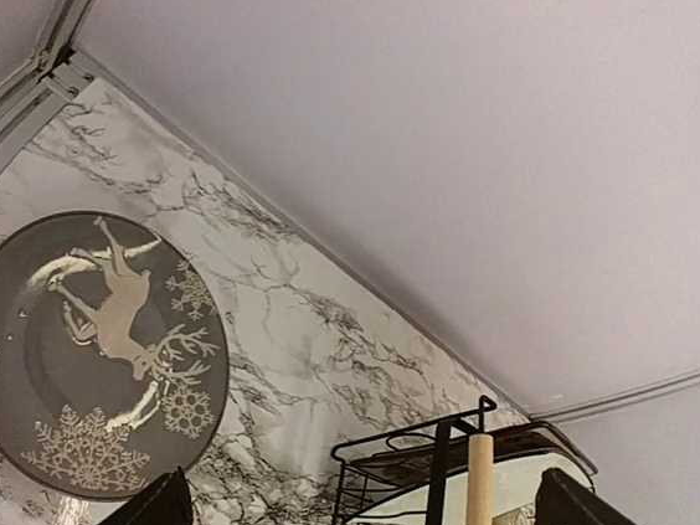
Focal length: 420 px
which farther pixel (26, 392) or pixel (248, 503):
Pixel (248, 503).
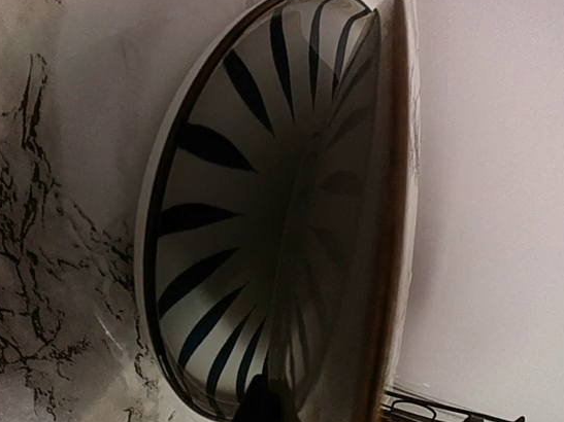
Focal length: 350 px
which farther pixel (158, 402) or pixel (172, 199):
Pixel (158, 402).
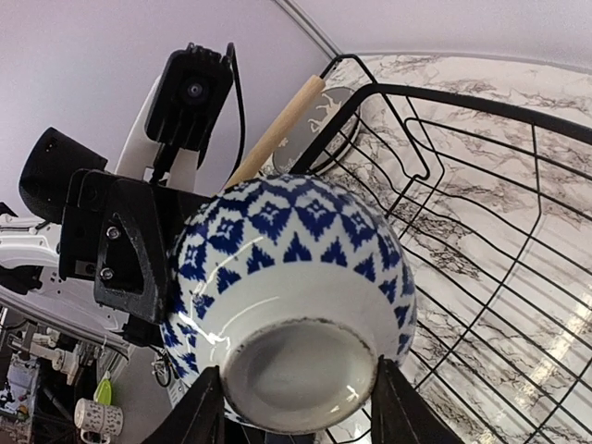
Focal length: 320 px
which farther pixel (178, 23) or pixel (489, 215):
Pixel (178, 23).
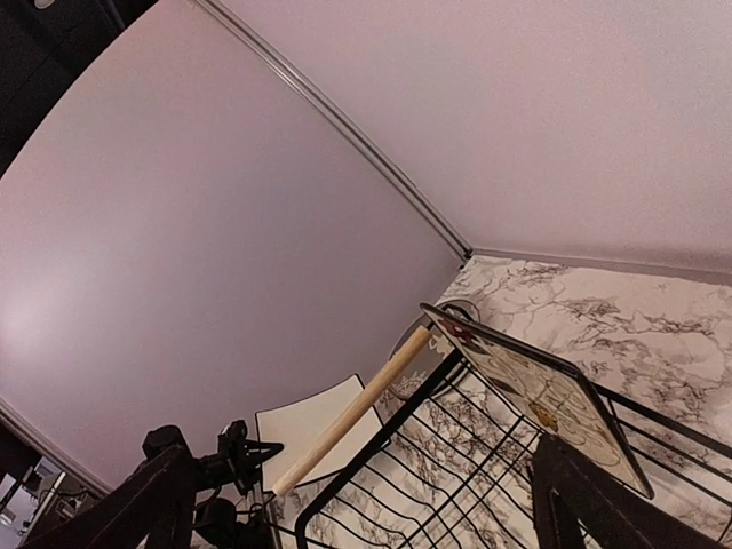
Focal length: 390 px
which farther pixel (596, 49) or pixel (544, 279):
Pixel (544, 279).
